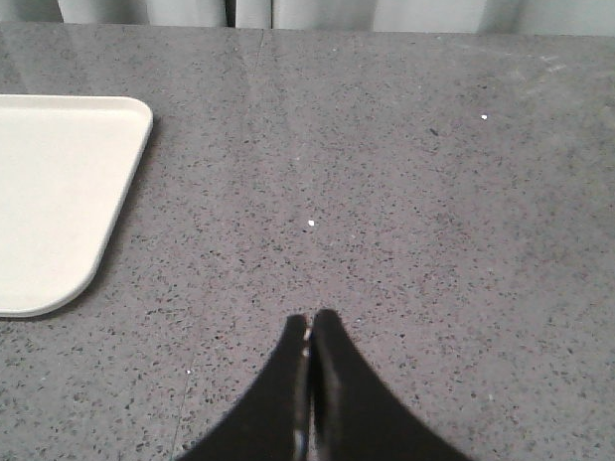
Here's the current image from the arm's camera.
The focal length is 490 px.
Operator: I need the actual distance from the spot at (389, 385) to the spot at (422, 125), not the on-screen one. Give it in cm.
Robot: 24.5cm
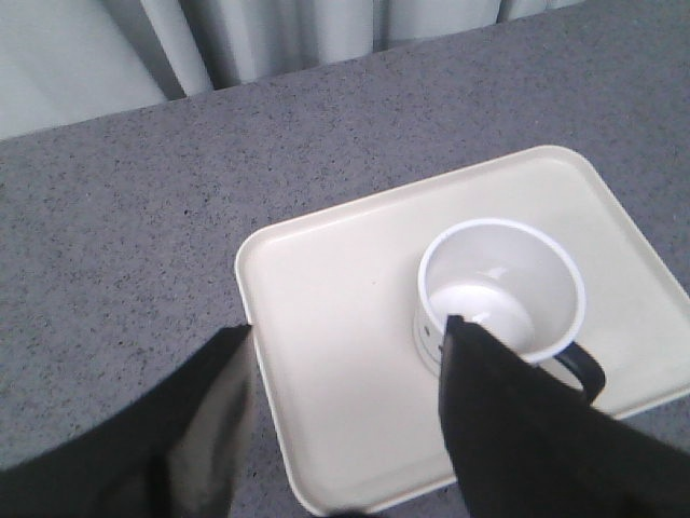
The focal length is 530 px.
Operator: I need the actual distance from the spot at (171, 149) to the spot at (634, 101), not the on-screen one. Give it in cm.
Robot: 42.8cm
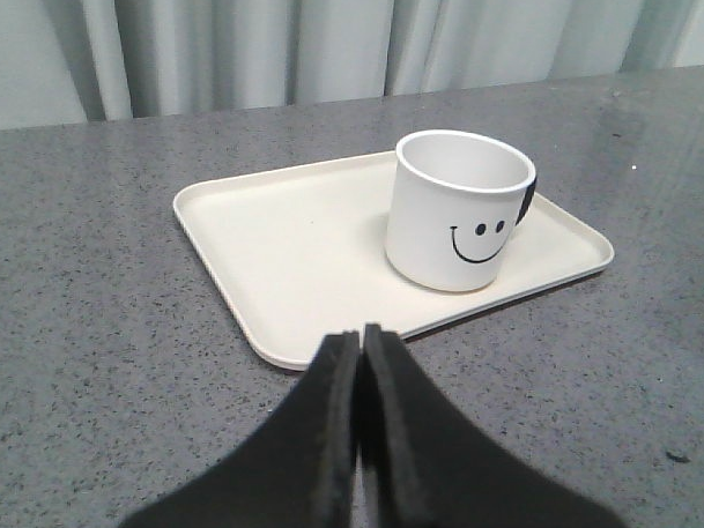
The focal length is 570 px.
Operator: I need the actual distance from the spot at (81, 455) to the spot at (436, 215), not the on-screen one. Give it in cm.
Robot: 23.1cm
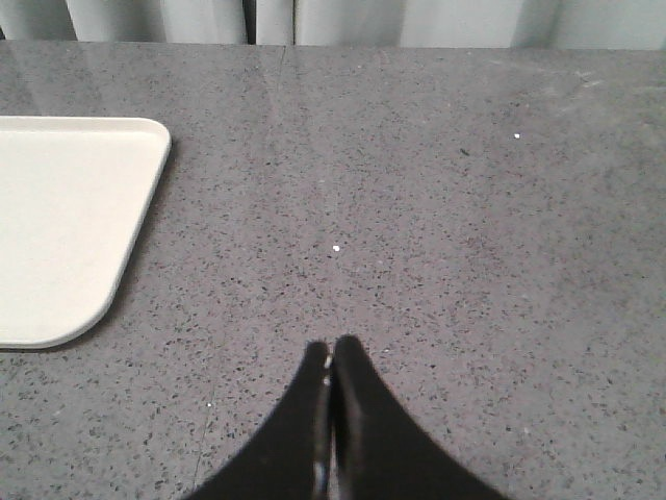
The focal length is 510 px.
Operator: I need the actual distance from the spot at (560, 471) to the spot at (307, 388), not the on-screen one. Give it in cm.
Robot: 21.0cm
